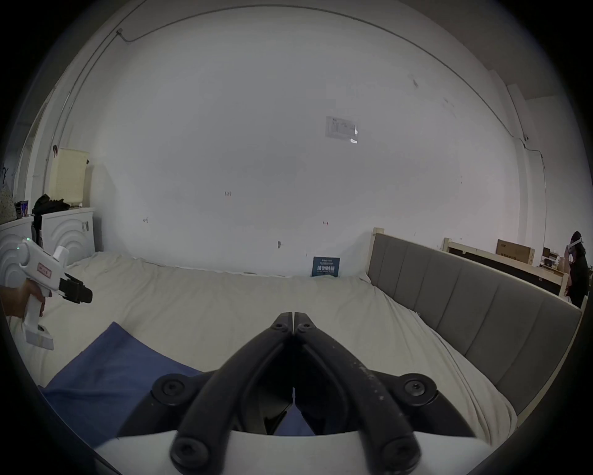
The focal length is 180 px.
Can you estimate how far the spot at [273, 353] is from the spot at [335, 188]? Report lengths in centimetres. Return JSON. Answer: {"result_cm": 107.3}
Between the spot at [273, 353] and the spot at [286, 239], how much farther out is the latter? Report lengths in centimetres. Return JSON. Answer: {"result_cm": 99.5}
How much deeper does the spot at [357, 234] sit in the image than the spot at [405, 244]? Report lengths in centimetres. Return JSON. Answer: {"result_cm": 38.4}
